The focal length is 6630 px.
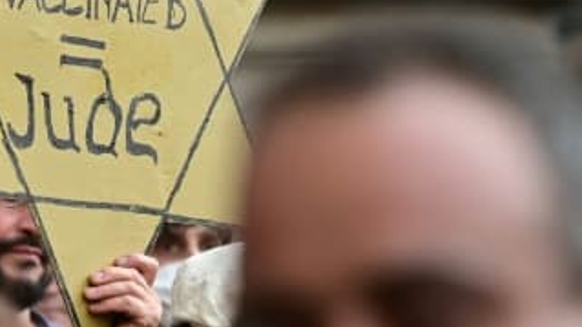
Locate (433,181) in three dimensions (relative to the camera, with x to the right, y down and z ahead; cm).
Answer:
(10, 1, 461)

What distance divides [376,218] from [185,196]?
7.50m

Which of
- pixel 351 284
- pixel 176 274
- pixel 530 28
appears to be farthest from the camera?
pixel 176 274

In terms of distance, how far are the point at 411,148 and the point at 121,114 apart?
7.44 m

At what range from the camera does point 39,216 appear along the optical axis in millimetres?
11633

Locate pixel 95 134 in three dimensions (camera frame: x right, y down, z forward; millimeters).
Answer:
(-351, -53, 11938)

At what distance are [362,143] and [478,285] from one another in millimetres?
195

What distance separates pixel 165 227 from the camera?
12732mm

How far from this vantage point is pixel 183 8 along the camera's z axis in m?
12.3

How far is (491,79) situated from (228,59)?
7.64m

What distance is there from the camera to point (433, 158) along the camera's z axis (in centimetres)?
464

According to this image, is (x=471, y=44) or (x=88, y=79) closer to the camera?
(x=471, y=44)

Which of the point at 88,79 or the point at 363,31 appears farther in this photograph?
the point at 88,79

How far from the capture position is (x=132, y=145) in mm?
12114

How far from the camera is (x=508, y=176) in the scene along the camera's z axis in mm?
4647

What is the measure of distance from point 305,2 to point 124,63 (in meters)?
8.17

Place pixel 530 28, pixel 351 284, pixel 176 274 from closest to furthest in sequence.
pixel 351 284, pixel 530 28, pixel 176 274

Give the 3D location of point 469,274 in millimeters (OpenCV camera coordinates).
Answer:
(122, 76, 4536)

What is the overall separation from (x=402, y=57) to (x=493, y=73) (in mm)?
73

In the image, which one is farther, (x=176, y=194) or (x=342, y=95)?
(x=176, y=194)

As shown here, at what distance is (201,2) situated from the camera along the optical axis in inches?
489

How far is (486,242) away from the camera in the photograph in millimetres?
4569

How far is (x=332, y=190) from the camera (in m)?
4.64
